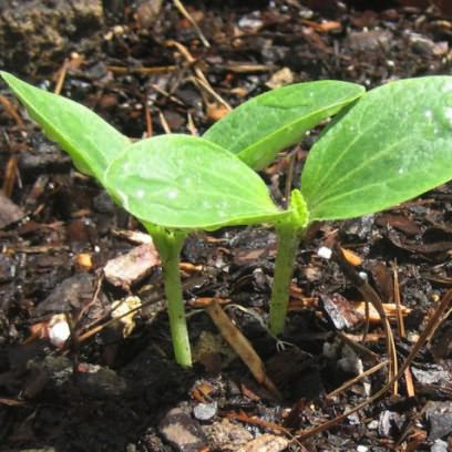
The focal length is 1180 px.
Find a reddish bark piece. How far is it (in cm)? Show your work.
Pixel: (132, 266)
Opposite edges: (106, 279), (156, 252)
Size in the image = √((156 − 106)² + (279 − 252)²) = 57 px
True size ≈ 1.3 cm
Depth = focal length × true size / size in the image = 1180 × 1.3 / 57 = 26.9 cm
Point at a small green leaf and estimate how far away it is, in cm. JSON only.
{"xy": [399, 145], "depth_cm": 21.4}
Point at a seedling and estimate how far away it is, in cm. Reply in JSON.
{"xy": [335, 166], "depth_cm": 22.1}
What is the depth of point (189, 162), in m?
0.207
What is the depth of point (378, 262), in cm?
26.5
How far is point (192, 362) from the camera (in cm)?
24.2
